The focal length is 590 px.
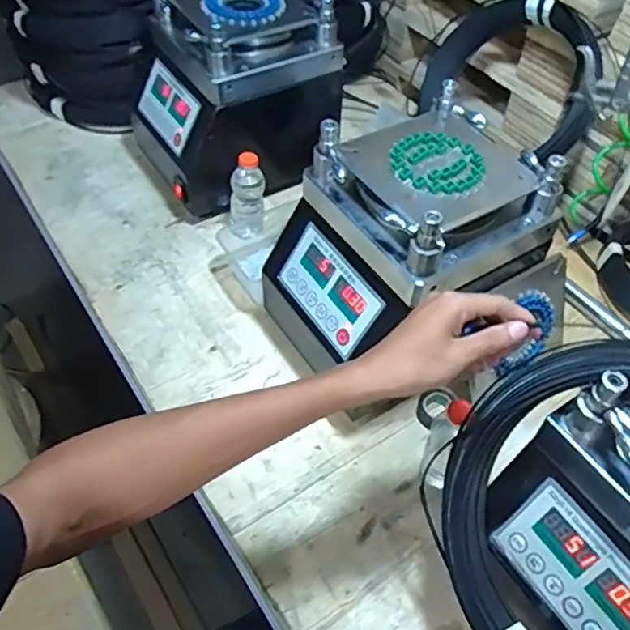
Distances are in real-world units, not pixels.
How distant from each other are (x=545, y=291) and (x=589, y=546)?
339 mm

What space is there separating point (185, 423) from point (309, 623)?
11.40 inches

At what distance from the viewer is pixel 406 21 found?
1298 millimetres

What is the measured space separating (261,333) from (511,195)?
383mm

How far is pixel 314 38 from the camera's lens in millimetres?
869

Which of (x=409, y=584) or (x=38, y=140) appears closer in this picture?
(x=409, y=584)

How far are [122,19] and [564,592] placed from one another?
3.256ft

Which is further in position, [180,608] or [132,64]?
[180,608]

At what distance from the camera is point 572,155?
3.375 ft

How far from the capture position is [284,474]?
69.7cm

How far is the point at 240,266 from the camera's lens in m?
0.891

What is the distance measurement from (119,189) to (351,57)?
0.493m

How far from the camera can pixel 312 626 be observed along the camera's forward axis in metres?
0.596

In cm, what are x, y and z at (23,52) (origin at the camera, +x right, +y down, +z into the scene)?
(-48.3, -43.7, 102.6)

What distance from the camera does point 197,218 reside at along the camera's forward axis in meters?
0.964

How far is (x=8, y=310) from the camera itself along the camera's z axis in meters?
1.755

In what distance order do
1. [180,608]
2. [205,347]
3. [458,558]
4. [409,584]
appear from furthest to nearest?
1. [180,608]
2. [205,347]
3. [409,584]
4. [458,558]

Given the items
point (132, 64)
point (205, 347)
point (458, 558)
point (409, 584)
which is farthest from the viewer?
point (132, 64)

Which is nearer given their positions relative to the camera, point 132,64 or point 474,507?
point 474,507

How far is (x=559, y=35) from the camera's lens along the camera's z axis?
100.2cm

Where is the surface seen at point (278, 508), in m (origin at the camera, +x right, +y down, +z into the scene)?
(-0.040, 0.221, 0.674)

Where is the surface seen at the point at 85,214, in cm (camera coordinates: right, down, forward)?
(-36.4, -16.0, 97.0)

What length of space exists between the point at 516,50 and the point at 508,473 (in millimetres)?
888
